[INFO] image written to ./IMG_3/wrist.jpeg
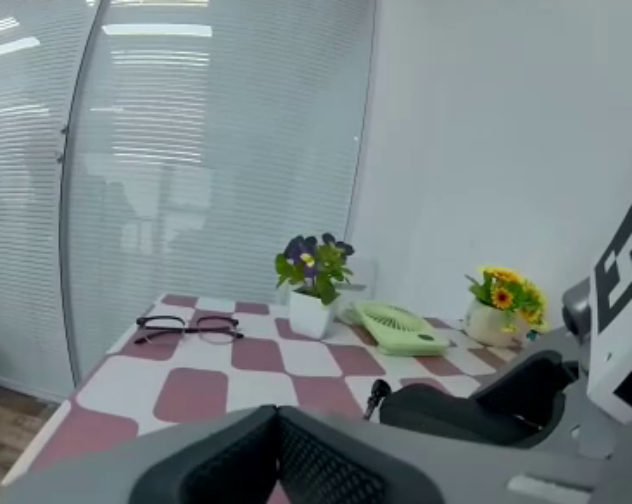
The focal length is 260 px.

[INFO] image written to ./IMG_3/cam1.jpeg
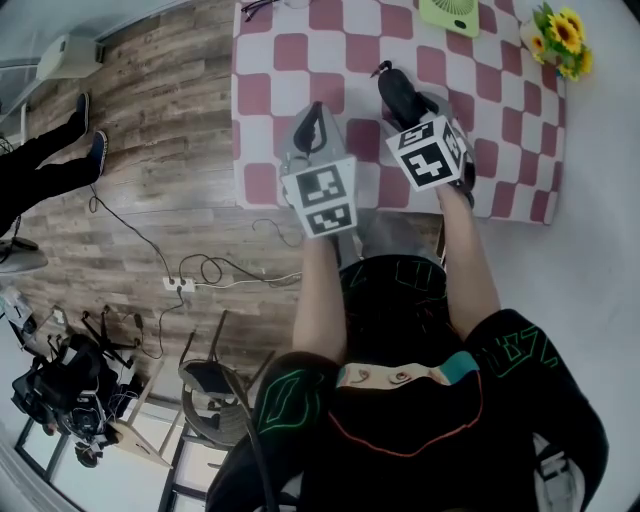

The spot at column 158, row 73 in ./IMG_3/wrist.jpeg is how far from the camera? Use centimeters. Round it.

Depth: 75 centimeters.

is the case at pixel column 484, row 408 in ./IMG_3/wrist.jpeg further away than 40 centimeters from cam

No.

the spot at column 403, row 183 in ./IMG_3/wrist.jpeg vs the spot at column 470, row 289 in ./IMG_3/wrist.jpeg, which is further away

It would be the spot at column 403, row 183 in ./IMG_3/wrist.jpeg.

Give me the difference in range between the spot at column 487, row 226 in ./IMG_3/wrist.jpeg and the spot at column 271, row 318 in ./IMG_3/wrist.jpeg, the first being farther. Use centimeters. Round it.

27 centimeters more distance.

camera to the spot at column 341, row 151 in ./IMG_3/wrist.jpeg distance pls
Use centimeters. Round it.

The depth is 97 centimeters.

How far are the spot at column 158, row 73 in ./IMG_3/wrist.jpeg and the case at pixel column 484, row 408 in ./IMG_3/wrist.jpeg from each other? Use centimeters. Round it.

They're about 118 centimeters apart.

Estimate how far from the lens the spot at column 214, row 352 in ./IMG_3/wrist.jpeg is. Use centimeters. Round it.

The spot at column 214, row 352 in ./IMG_3/wrist.jpeg sits about 29 centimeters away.

